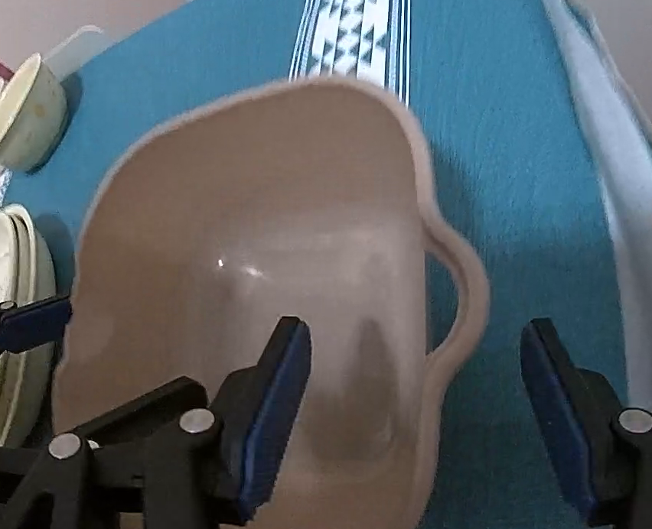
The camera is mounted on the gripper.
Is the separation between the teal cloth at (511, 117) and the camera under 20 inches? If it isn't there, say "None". Yes.
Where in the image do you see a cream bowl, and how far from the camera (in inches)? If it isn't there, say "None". (21, 117), 14.3 inches
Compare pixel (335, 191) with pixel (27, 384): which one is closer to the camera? pixel (335, 191)
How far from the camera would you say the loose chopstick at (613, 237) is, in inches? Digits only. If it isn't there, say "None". None
